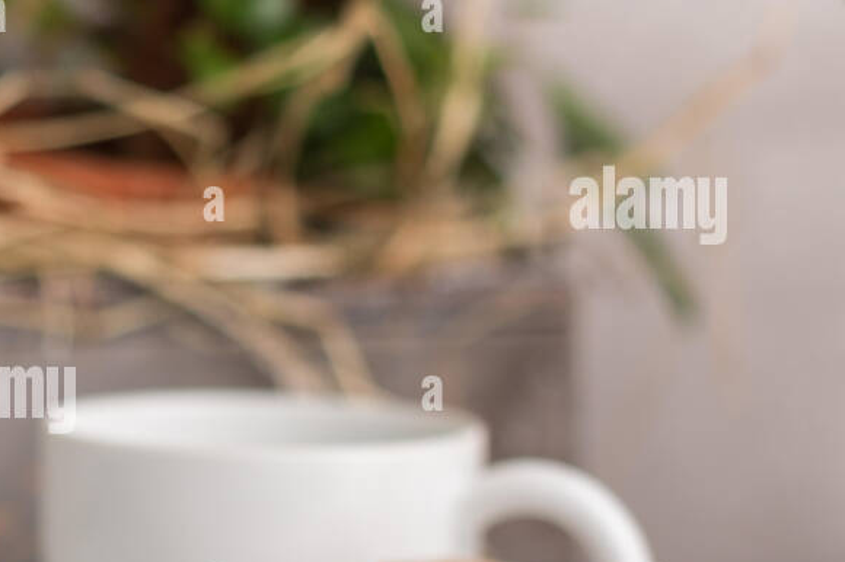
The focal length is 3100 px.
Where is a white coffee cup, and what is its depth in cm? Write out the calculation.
Position in the image: (289, 543)
Edge pixels: (40, 539), (647, 549)
Span in pixels = √((647 - 40)² + (549 - 539)²) = 607 px
True span ≈ 10.5 cm
Depth = focal length · true span / span in pixels = 3100 · 10.5 / 607 = 53.6 cm
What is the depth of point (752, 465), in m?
0.818
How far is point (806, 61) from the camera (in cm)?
79.9
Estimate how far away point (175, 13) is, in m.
0.727
